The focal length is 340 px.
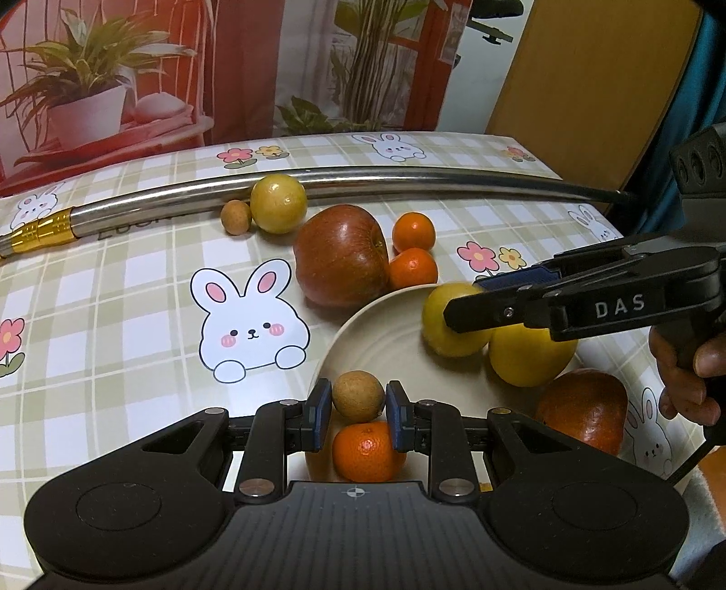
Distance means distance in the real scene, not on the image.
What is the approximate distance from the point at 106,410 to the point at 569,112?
30.25 inches

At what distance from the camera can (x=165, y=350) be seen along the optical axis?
188mm

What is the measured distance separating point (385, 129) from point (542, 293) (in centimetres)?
64.8

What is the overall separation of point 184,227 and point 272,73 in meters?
0.404

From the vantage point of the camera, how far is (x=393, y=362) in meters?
0.206

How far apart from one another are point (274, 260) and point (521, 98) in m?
0.599

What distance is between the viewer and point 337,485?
0.206 ft

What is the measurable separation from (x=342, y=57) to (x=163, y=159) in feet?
1.275

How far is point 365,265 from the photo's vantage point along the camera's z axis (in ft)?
0.644

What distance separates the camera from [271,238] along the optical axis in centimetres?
26.5

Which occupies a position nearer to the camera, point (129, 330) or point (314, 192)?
point (129, 330)

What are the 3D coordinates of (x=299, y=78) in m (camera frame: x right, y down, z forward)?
(-0.100, -0.412, 0.505)

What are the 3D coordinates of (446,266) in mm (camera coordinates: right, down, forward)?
(79, -35, 281)

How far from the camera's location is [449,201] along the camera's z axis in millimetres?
348

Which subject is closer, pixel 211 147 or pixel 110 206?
pixel 110 206

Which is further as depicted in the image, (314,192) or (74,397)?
(314,192)

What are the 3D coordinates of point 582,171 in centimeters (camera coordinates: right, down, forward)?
(45.5, -27.1, 52.3)

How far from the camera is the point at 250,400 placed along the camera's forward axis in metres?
0.181

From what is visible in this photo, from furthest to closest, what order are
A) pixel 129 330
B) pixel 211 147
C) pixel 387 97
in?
pixel 387 97 > pixel 211 147 > pixel 129 330

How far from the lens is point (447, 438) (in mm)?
84

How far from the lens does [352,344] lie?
7.60 inches

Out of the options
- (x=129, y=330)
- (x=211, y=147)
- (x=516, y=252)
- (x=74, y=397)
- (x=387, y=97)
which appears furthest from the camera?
(x=387, y=97)

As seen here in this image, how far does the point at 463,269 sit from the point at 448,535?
258 mm
